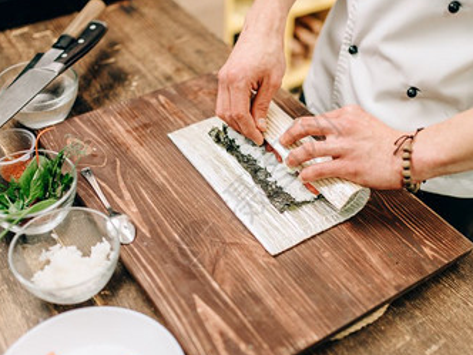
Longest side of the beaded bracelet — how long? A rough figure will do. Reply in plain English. It's 6cm long.
